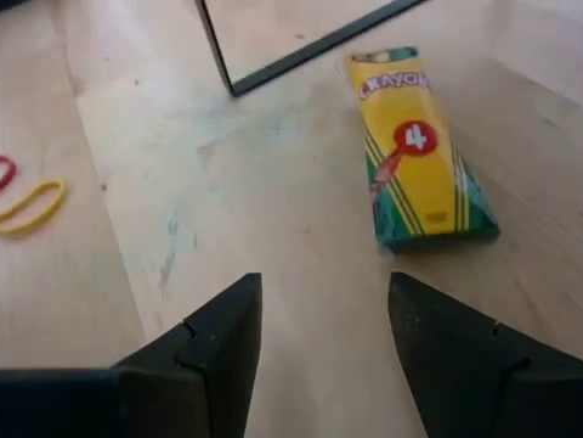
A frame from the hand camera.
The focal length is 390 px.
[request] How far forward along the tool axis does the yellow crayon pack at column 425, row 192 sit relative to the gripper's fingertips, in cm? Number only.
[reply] 2.4
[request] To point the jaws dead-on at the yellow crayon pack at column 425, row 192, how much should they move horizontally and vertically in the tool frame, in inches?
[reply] 1.3 to the right and 0.8 up
